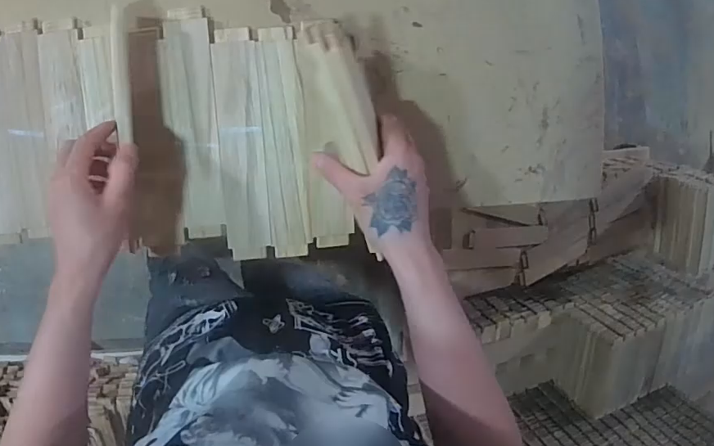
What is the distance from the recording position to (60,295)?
14.47 inches

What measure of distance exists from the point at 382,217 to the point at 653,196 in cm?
134.6

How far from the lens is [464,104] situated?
57.0 cm

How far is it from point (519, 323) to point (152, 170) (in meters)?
1.104

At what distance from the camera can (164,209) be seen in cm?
49.4

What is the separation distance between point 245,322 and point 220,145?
0.194 meters

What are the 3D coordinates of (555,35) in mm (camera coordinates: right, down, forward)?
(270, -224, 583)

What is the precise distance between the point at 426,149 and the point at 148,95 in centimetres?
31.2

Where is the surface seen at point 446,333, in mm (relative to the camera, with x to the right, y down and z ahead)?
(82, 96, 433)

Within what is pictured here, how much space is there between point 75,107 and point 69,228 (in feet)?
0.492

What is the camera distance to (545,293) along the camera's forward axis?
145.7 cm

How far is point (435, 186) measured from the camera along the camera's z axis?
583 millimetres

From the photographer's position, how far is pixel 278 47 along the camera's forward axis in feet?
1.612

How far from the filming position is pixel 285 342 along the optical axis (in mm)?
507

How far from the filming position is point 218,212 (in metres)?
0.512

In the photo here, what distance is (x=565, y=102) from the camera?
60.6cm

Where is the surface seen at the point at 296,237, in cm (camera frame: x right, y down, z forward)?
(-6.5, 1.5, 53.9)

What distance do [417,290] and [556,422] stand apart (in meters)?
1.268
